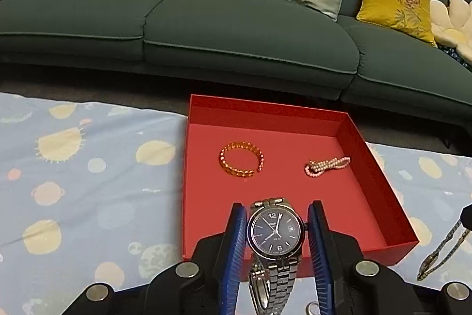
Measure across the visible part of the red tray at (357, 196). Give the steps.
Physical size ≈ 24.9 cm
Edge pixels: (184, 177), (388, 182)
Size in the image = √((388 - 184)² + (182 - 177)²) = 204 px
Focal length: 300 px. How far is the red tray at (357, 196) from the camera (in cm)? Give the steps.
Distance from the camera = focal length · physical size / size in the image = 300 · 24.9 / 204 = 36.6 cm
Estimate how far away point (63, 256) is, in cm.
21.7
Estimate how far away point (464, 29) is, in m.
1.380
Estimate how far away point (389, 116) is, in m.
1.464
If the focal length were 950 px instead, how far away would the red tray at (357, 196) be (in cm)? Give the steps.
Distance from the camera = focal length · physical size / size in the image = 950 · 24.9 / 204 = 116.0 cm
